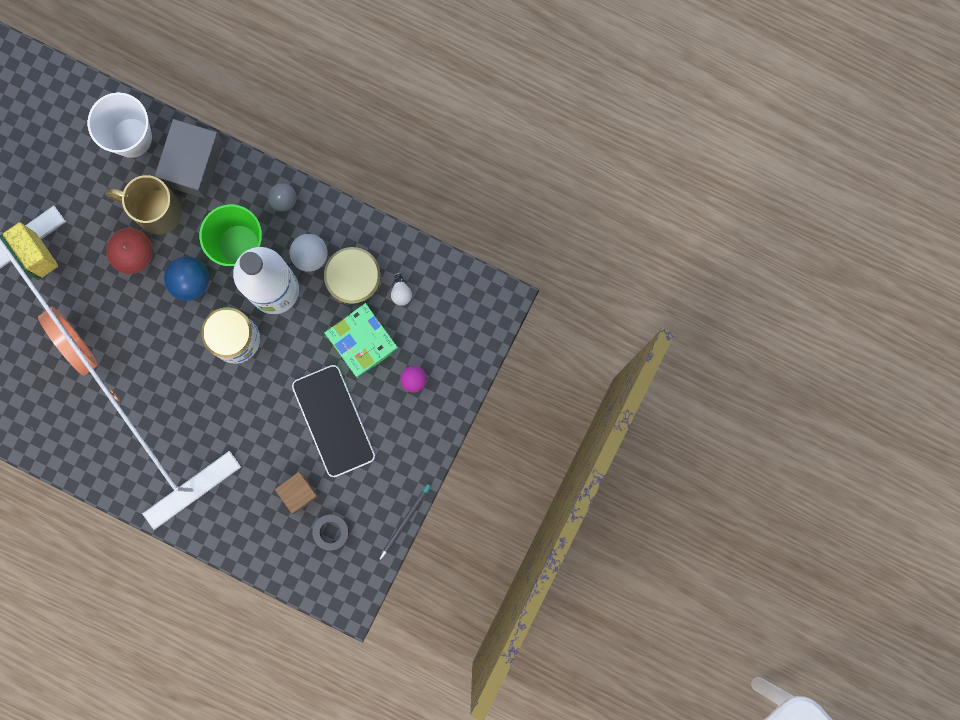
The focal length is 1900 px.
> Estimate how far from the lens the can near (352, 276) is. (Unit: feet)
9.4
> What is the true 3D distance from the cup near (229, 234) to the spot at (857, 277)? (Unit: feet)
4.6
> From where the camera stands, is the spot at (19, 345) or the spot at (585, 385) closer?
spot at (19, 345)
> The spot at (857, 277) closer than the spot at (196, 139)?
no
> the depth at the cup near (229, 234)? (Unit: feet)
9.5
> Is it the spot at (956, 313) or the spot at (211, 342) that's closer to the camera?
spot at (211, 342)
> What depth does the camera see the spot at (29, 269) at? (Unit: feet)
9.0
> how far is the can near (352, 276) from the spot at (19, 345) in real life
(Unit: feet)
1.7
